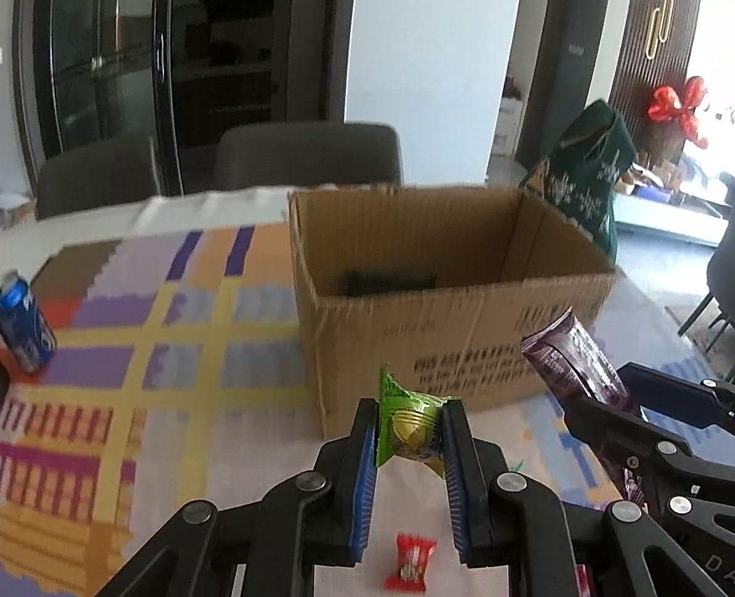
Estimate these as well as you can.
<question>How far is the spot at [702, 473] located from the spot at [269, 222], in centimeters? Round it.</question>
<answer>Best guess: 59cm.</answer>
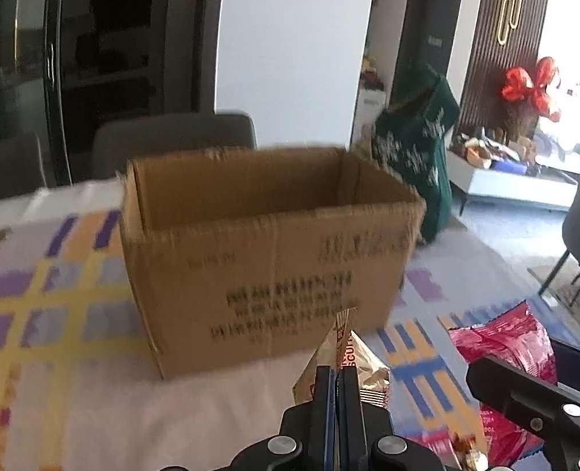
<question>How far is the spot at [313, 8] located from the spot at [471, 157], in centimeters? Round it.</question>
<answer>Best guess: 151cm.</answer>
